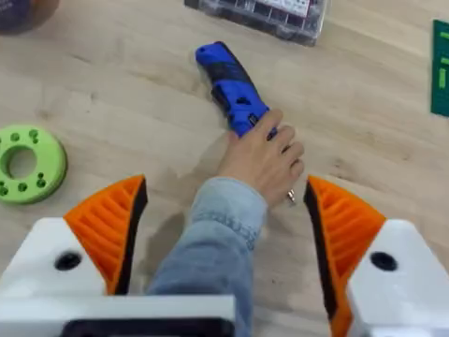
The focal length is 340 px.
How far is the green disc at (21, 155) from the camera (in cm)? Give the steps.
Actual span: about 8.6 cm
Edge pixels: (21, 125), (21, 202)
Apparent span = 202 - 125 = 77 px
Depth = focal length * actual span / apparent span = 340 * 8.6 / 77 = 38.0 cm
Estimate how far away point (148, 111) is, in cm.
43.5
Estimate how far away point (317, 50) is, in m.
0.48
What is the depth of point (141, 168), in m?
0.44
